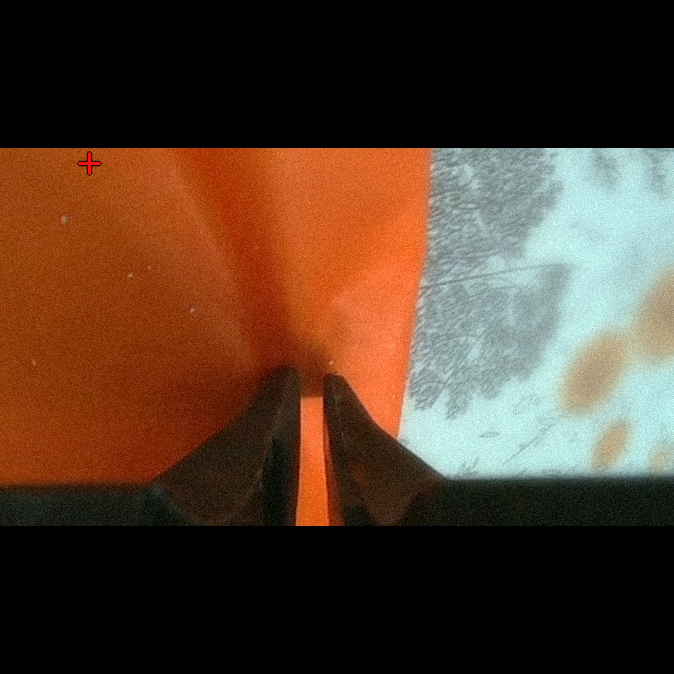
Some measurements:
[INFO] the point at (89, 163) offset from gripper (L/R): left: 1.5 in
